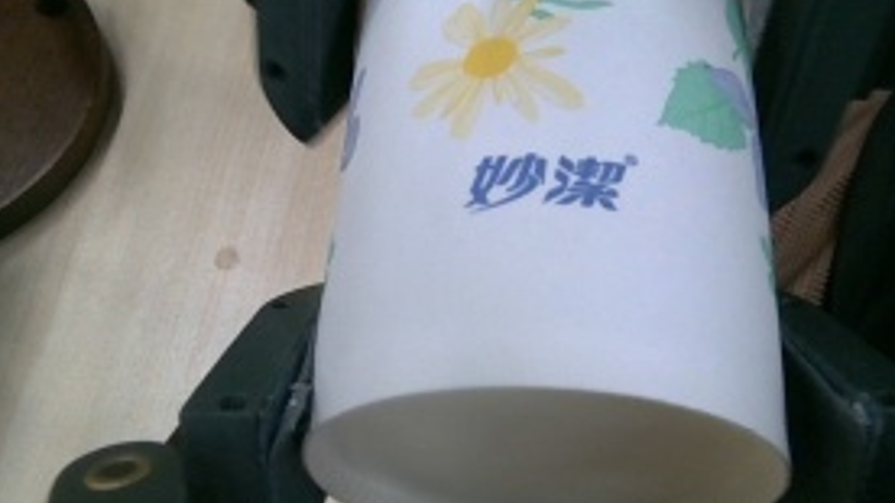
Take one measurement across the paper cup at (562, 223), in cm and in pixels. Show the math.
Physical span ≈ 4.2 cm
Edges: (338, 223), (766, 223)
Span in the image = 766 - 338 = 428 px
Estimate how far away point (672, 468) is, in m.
0.065
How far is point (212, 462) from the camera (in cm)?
6.4
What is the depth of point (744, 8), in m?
0.092
